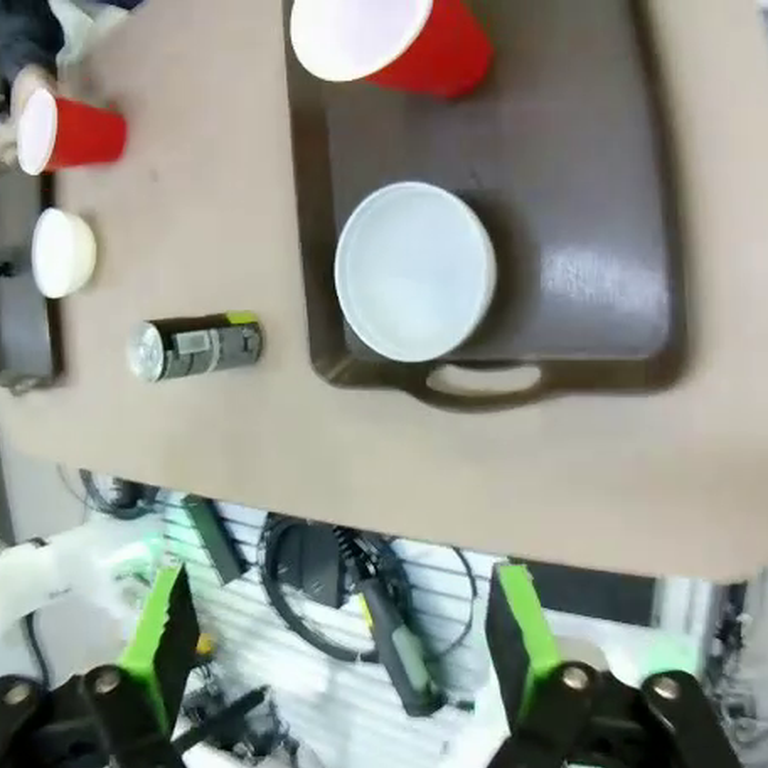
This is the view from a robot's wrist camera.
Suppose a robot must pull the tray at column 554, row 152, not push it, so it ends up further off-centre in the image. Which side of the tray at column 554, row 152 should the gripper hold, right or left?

right

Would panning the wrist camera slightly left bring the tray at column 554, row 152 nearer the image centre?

no

